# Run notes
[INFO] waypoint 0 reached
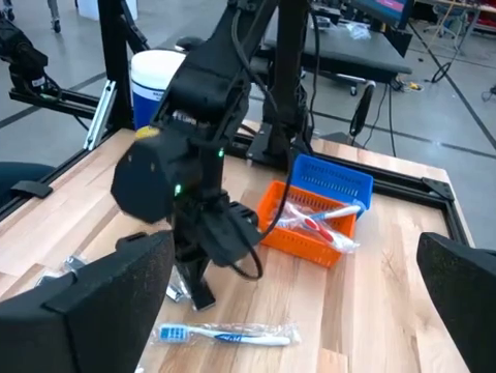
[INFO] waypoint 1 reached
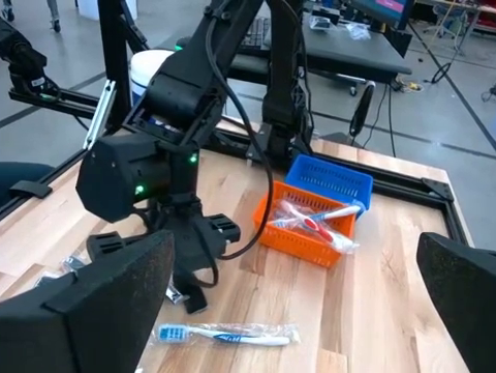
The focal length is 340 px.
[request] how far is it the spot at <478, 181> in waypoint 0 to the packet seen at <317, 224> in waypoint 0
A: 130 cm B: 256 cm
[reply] B
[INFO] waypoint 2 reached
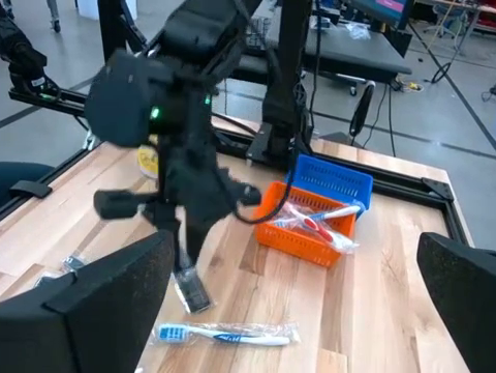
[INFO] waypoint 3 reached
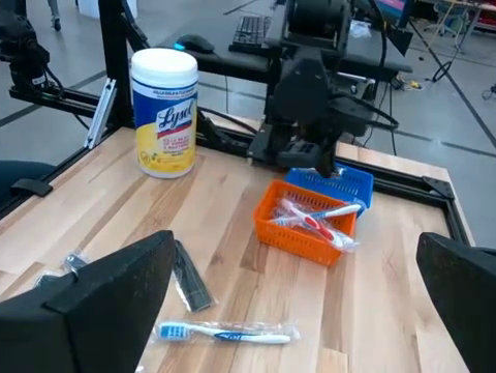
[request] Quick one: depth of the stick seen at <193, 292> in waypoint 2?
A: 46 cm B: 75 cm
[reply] A
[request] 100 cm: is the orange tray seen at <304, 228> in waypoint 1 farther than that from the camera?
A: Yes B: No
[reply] B
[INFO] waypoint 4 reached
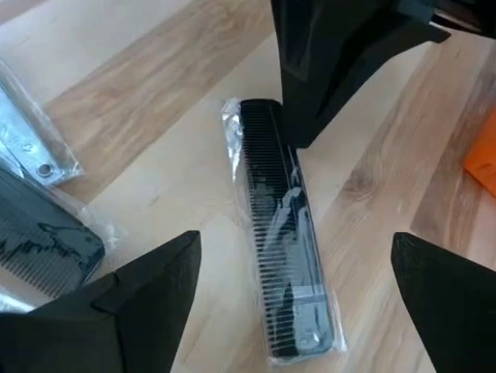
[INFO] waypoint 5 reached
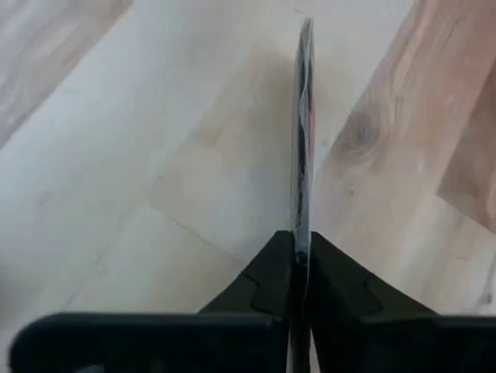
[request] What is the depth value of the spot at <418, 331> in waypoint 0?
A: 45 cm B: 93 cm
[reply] A
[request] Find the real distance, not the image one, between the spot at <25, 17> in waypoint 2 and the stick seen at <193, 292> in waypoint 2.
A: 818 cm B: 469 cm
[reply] B
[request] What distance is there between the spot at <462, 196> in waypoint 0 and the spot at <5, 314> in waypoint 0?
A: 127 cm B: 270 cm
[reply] B
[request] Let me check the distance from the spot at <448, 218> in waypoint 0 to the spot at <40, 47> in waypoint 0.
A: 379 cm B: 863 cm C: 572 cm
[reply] A
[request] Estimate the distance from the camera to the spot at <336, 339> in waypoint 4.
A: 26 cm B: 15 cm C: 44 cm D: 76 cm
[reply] B
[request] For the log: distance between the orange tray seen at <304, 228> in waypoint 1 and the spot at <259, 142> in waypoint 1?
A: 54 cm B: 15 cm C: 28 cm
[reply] C
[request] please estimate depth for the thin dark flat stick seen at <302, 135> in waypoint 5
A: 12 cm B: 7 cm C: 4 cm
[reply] A
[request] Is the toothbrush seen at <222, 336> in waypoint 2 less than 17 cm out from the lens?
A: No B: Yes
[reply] A
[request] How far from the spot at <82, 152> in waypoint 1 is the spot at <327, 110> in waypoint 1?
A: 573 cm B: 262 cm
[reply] B
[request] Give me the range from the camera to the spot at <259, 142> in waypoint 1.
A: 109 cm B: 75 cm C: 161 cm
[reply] B
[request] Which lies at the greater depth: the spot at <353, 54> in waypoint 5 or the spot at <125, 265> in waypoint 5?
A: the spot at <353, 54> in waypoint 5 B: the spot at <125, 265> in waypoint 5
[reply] A
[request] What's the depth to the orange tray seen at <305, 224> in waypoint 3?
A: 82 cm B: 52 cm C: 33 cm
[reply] B
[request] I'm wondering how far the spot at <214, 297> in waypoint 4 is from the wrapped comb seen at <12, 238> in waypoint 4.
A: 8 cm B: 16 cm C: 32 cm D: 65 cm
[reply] A
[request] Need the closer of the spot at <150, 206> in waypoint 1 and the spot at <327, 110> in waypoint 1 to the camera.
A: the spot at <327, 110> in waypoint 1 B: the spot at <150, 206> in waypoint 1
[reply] B
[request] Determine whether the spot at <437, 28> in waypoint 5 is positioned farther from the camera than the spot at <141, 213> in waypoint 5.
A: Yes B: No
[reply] A
